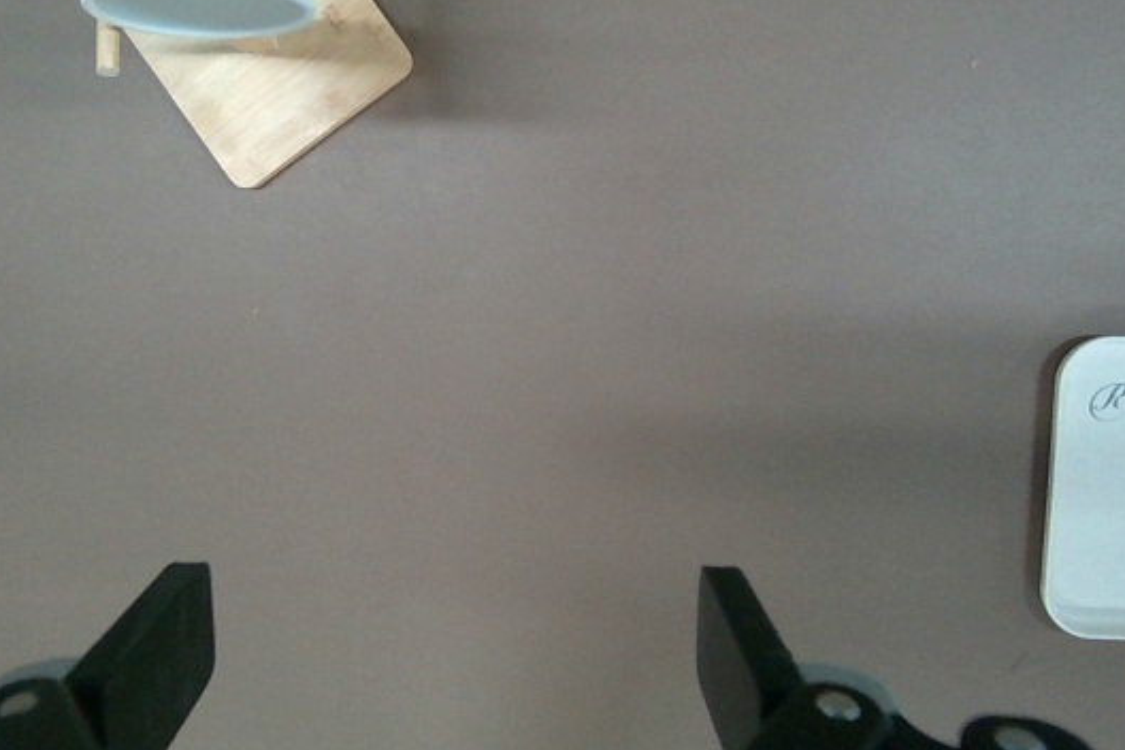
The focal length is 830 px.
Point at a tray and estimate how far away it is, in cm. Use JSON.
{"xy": [1119, 514], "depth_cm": 59.2}
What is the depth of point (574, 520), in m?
0.619
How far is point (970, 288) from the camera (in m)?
0.586
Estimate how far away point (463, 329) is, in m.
0.612
